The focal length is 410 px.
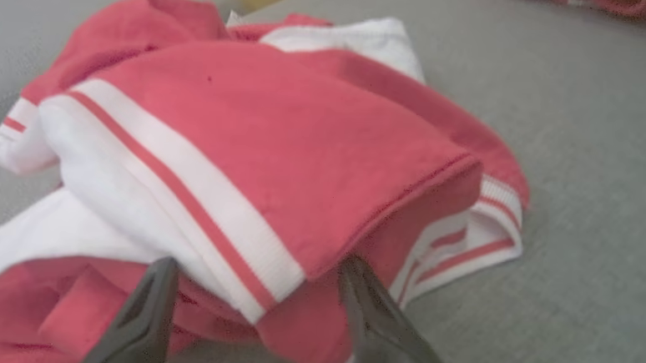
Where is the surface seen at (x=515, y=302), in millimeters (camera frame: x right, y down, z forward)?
(64, 41, 146)

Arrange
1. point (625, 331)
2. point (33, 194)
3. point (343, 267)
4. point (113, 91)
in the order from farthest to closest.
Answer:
1. point (33, 194)
2. point (625, 331)
3. point (113, 91)
4. point (343, 267)

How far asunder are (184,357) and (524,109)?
0.19 m

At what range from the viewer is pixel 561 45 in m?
0.27

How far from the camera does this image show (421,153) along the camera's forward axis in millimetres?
101

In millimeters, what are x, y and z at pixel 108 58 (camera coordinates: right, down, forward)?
(-74, -43, 133)

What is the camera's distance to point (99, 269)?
3.94 inches

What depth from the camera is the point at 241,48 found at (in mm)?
123

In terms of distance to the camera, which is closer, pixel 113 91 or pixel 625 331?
pixel 113 91

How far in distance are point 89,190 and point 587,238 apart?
0.17 metres

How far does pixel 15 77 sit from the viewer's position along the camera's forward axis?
429mm

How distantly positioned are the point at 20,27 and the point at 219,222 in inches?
23.20

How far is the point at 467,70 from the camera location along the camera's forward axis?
0.25 meters

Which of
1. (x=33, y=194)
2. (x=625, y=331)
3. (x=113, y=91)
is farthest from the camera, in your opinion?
(x=33, y=194)

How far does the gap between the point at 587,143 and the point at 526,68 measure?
0.07 m

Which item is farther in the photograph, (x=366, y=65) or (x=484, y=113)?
(x=484, y=113)

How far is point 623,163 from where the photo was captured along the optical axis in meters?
0.19

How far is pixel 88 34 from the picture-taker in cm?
14.2

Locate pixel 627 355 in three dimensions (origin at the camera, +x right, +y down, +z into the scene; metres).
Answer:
(0.093, 0.054, 0.136)

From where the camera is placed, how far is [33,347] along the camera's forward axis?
0.393ft

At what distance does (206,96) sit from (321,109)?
34 millimetres

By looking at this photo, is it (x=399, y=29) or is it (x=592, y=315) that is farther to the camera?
(x=399, y=29)

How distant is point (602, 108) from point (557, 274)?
0.11m
